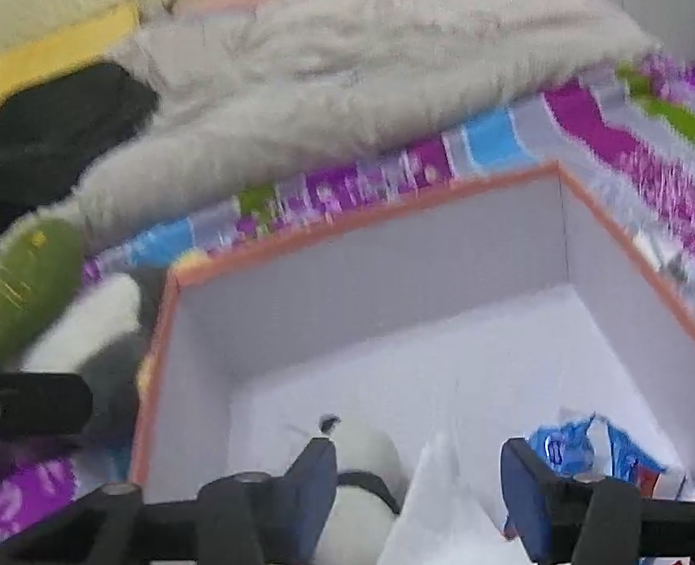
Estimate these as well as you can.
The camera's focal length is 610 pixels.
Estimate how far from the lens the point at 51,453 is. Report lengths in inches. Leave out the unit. 19.2
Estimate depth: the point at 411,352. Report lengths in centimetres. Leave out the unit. 47.8
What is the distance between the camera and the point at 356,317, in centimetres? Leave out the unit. 48.7
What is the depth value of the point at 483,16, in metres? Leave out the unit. 0.929
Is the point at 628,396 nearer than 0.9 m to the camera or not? Yes
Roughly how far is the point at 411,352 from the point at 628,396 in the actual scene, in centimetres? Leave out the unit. 17.5
